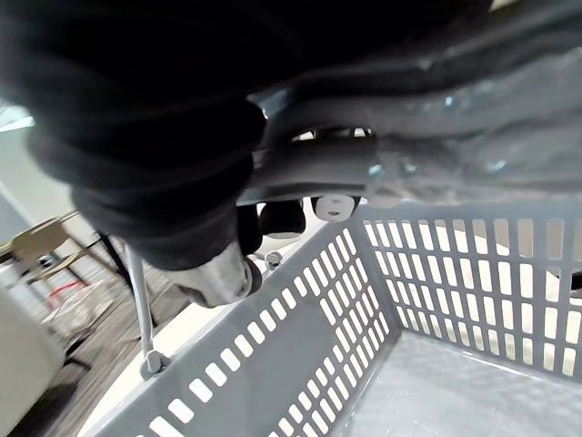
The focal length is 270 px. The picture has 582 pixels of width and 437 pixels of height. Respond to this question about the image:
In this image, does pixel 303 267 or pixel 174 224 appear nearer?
pixel 174 224

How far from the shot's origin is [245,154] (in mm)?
65

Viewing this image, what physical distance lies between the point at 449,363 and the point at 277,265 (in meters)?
0.216

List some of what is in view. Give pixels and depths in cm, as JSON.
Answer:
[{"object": "grey handle bar", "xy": [301, 177], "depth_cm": 8.8}]

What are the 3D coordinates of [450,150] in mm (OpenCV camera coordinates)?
(43, -20, 71)

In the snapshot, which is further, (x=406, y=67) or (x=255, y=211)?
(x=255, y=211)

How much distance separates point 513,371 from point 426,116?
0.314 metres

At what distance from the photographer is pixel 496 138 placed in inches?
2.58

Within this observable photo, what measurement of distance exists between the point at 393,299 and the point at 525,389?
0.135m

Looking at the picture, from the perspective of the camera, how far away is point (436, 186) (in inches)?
3.03

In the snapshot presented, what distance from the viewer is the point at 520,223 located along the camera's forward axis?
7.85 inches

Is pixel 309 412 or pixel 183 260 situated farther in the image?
pixel 309 412

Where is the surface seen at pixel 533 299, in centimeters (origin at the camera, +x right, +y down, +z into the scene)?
(20.4, 5.7, 22.3)

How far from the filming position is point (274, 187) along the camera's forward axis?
0.089 m

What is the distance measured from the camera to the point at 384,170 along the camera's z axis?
0.080 meters

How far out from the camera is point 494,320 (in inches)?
10.04

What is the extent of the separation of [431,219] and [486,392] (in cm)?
17.3

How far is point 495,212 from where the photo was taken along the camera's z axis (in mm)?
206
